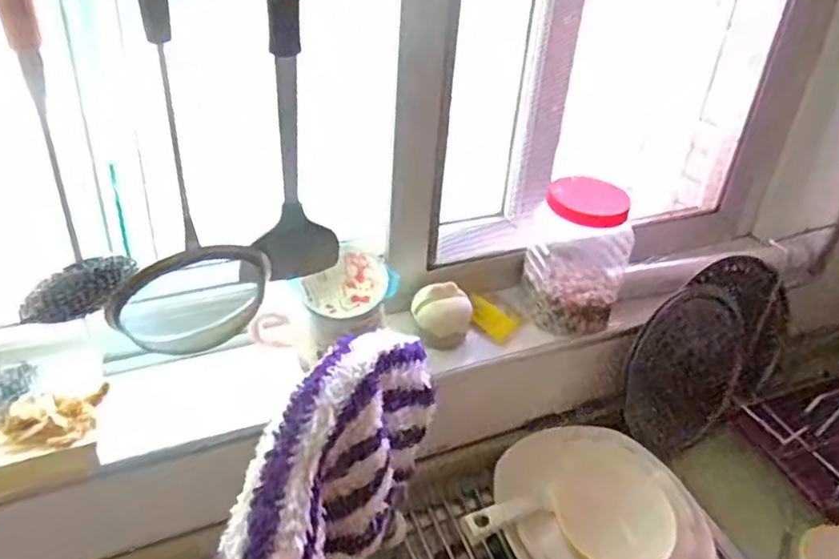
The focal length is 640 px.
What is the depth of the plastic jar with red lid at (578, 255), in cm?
73.1
